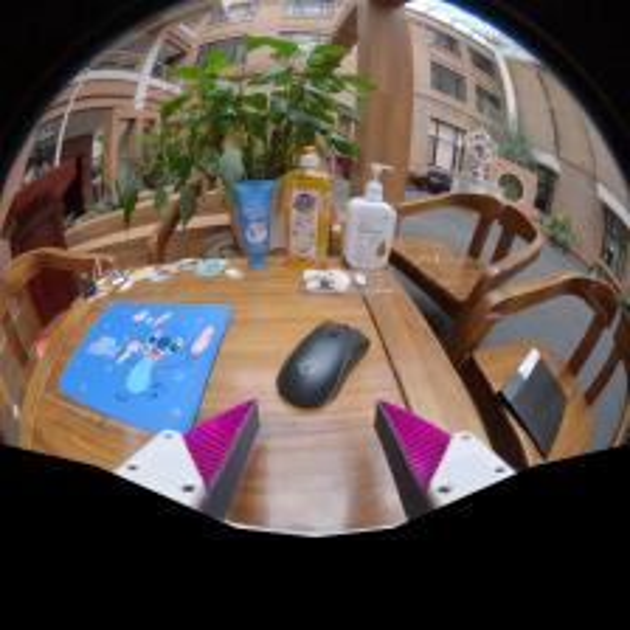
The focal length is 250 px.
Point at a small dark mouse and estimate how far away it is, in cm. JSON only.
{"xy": [316, 369], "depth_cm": 22.9}
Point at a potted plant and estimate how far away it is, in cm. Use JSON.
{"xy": [223, 133], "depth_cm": 58.6}
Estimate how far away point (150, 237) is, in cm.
66.2
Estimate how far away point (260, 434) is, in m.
0.198
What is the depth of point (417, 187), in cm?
539.9
